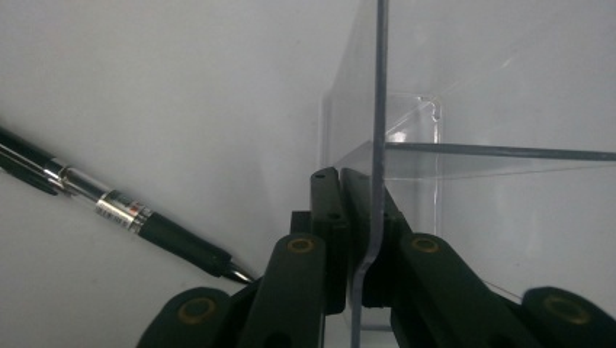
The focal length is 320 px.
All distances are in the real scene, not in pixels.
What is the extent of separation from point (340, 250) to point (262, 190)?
0.082 metres

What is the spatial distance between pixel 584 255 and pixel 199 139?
0.232 metres

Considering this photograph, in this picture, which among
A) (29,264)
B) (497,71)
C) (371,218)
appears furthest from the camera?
(497,71)

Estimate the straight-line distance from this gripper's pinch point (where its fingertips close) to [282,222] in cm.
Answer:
4.7

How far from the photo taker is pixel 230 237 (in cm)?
14.5

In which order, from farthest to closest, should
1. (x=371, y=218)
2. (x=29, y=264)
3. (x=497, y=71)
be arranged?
(x=497, y=71) > (x=29, y=264) > (x=371, y=218)

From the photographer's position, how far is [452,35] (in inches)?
7.14

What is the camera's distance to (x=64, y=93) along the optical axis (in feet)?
0.435

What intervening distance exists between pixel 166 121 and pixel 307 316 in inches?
4.73

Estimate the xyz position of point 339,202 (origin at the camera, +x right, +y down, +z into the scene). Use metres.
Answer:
(0.009, 0.008, 0.086)

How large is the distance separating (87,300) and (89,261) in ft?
0.052

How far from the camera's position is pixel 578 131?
200 mm

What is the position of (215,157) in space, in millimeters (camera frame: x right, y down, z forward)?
(-43, -8, 146)

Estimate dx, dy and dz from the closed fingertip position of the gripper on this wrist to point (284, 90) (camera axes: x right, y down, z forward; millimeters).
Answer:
(-21, -48, 43)

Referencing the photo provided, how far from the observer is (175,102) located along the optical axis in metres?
0.143

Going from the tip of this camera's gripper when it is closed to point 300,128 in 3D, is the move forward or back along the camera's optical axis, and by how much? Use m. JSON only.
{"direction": "forward", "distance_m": 0.044}

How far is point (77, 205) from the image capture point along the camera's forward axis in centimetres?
13.1

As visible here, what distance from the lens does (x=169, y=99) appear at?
0.468ft

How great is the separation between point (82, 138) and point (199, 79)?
0.183 ft

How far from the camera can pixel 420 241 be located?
0.073 meters

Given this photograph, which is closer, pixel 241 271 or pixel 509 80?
pixel 241 271

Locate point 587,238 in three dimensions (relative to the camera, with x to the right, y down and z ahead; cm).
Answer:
(17.1, 4.0, 19.2)

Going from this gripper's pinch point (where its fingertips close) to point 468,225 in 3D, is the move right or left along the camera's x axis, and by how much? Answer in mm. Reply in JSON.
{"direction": "right", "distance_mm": 76}

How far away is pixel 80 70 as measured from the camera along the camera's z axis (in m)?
0.134

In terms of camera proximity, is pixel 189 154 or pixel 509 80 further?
pixel 509 80

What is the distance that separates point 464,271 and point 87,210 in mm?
142

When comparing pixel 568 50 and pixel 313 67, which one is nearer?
pixel 313 67
